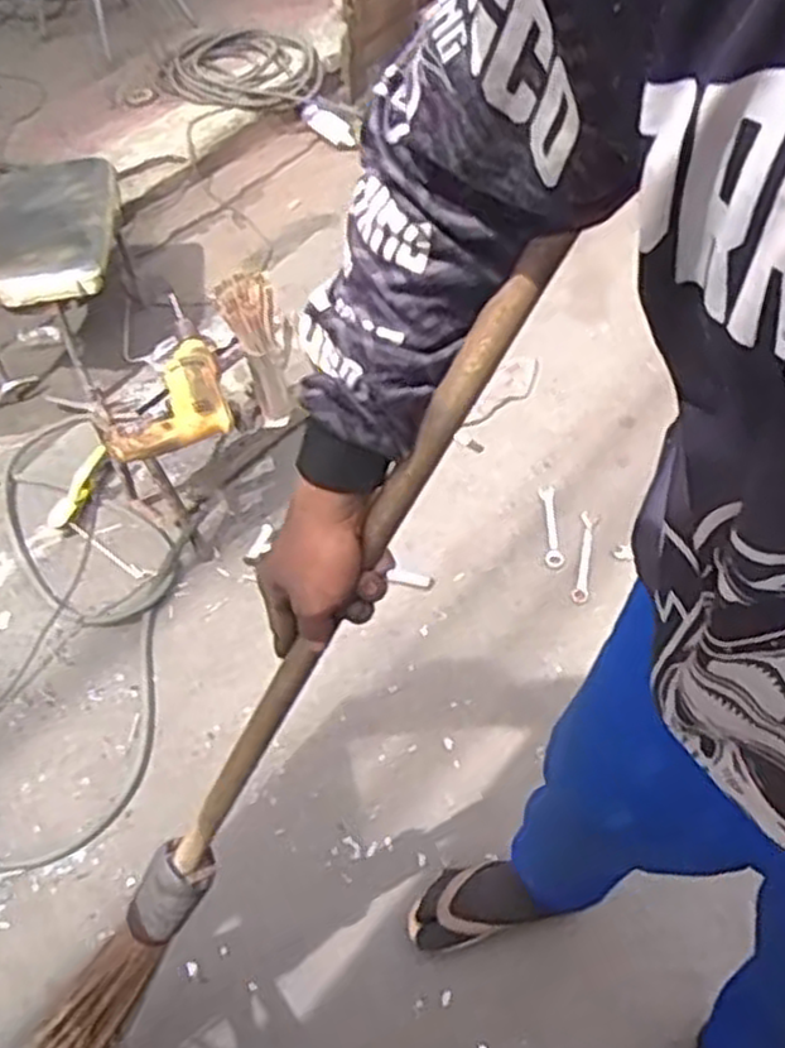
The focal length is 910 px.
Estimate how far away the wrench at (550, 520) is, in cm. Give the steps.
Opposite edges: (543, 487), (556, 571)
Physical size parallel to the image plane ≈ 15.1 cm
Size in the image = sqrt((556 - 543)^2 + (571 - 487)^2) = 85 px
Depth = focal length * physical size / size in the image = 910 * 15.1 / 85 = 161.7 cm
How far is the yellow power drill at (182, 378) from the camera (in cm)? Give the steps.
Opposite edges: (183, 311), (113, 458)
Physical size parallel to the image plane ≈ 26.4 cm
Size in the image = sqrt((183 - 113)^2 + (458 - 311)^2) = 163 px
Depth = focal length * physical size / size in the image = 910 * 26.4 / 163 = 147.4 cm
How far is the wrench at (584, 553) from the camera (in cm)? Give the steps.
Opposite edges: (589, 514), (578, 604)
Physical size parallel to the image plane ≈ 15.7 cm
Size in the image = sqrt((589 - 578)^2 + (604 - 514)^2) = 91 px
Depth = focal length * physical size / size in the image = 910 * 15.7 / 91 = 157.0 cm
